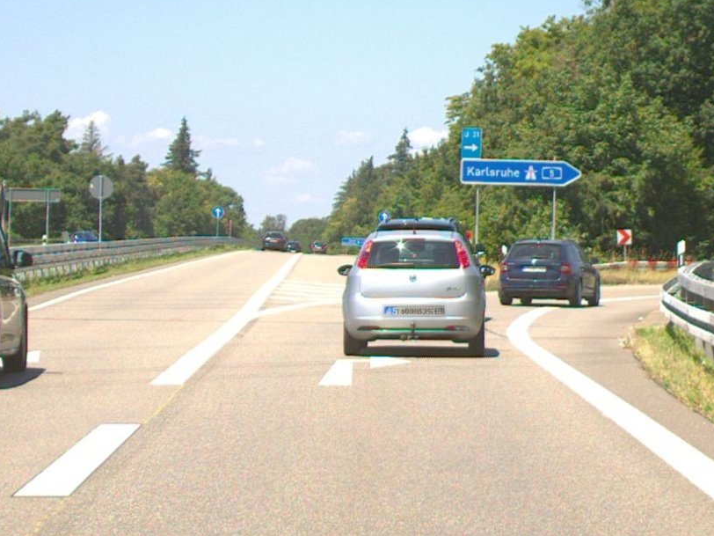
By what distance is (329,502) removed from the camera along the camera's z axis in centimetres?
1650

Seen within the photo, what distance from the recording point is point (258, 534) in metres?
14.8

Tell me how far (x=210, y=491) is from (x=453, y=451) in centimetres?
342

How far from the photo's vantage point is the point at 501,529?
15.1m

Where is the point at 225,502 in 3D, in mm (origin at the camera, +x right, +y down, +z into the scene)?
(-725, 1277, 16605)

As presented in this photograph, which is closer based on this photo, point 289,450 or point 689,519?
point 689,519

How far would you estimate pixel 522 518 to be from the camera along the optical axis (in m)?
15.6

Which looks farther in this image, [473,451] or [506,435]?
[506,435]

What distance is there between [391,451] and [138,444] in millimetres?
1791

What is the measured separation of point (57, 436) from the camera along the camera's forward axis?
2119cm

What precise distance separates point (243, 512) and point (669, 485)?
2.99 m

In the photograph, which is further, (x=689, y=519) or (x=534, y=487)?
(x=534, y=487)

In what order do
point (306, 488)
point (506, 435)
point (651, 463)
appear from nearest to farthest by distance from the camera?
point (306, 488) < point (651, 463) < point (506, 435)

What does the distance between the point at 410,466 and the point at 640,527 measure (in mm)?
3880

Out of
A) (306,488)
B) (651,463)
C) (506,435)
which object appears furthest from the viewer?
(506,435)

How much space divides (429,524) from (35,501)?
94.4 inches

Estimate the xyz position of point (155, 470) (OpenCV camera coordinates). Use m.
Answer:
(-1.25, 1.24, 18.60)

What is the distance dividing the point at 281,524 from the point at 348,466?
3.65 m

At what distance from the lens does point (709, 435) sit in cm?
2176

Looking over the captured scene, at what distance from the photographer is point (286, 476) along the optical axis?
18.1 m

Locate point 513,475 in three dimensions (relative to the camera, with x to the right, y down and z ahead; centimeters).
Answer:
(95, 124, 1818)

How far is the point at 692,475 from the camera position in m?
18.5

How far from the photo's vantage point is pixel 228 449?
20222 millimetres
